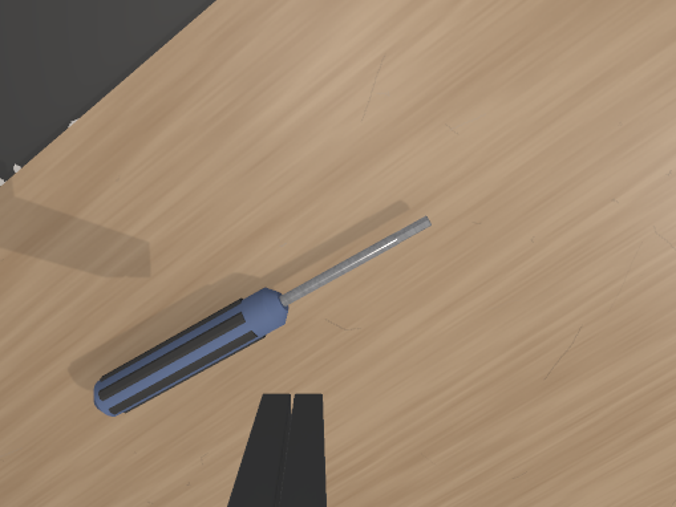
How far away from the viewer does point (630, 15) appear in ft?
0.461

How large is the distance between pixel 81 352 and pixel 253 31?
10.7 centimetres

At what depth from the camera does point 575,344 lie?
0.178m

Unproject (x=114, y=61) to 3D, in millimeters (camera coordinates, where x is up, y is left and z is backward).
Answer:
(48, 56, -147)

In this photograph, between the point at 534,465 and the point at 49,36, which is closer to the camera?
the point at 49,36

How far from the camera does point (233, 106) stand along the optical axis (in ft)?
0.491

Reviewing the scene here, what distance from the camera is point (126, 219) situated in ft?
0.531

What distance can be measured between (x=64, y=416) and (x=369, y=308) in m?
0.102

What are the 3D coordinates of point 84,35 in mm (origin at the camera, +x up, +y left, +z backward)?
(54, 63, -144)

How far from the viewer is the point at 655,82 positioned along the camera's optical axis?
0.147 meters

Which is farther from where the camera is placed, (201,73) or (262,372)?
(262,372)

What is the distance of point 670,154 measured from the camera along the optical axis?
0.154 metres

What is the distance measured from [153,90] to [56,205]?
0.139 feet

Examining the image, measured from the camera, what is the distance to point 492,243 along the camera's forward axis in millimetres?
165

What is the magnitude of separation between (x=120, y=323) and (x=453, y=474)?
118mm

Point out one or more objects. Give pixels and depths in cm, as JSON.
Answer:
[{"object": "screwdriver", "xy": [219, 336], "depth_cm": 16.3}]

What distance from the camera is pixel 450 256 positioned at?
166mm
